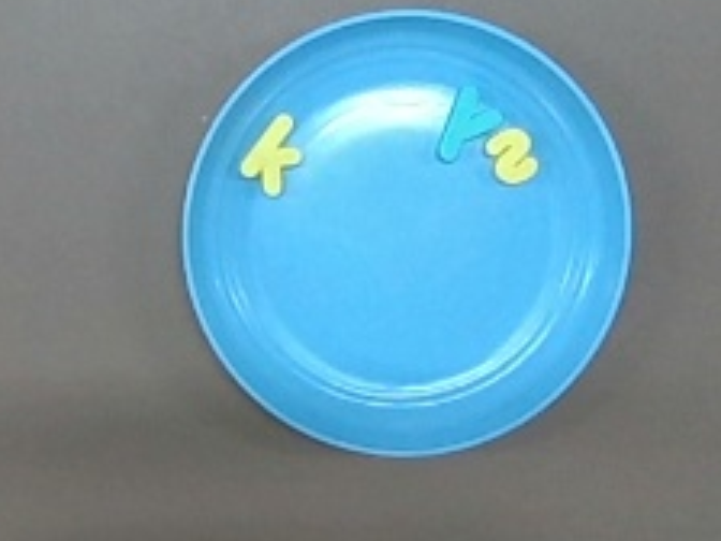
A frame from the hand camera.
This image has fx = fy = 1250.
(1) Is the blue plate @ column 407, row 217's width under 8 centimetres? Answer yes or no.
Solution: no
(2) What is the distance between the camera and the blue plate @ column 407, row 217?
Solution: 0.562 metres
